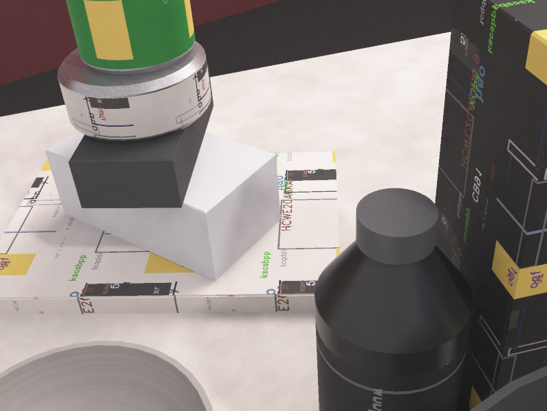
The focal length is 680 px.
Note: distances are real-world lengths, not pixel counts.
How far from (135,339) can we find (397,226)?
0.682ft

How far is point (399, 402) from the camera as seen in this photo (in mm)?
268

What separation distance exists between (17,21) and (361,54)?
2281mm

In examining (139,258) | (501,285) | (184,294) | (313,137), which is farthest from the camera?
(313,137)

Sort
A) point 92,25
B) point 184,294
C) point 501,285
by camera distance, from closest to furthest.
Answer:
point 501,285, point 92,25, point 184,294

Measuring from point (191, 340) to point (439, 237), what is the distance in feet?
0.53

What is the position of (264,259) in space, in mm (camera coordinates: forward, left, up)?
(423, 6, -34)

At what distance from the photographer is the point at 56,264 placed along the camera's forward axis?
432 millimetres

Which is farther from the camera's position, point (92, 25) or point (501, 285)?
point (92, 25)

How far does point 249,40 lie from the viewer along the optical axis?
2896 millimetres

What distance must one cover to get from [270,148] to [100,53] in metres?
0.21

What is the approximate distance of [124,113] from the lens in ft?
1.20

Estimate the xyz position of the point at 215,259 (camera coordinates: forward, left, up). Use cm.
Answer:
(40.1, 3.4, -3.2)

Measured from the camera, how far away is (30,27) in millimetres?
2657

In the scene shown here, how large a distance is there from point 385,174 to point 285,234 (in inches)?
4.47

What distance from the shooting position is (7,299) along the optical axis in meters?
0.41

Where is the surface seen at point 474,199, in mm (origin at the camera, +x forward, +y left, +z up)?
(264, -78, 2)

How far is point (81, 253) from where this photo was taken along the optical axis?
0.44 m

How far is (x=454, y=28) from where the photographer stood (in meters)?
0.25

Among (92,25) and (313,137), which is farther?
(313,137)

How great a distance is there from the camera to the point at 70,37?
276.4cm

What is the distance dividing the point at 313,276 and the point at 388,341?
157 mm

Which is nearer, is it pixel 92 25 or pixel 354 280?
pixel 354 280
